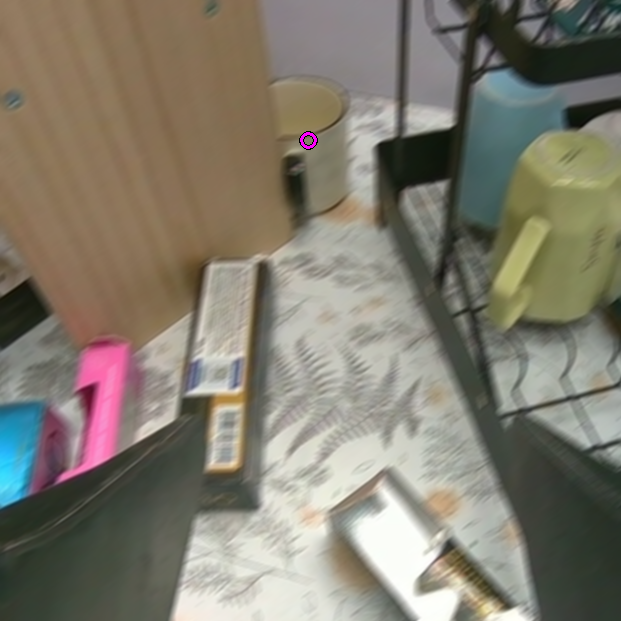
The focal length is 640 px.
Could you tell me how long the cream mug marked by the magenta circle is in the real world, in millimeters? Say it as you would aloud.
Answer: One hundred twelve millimetres.
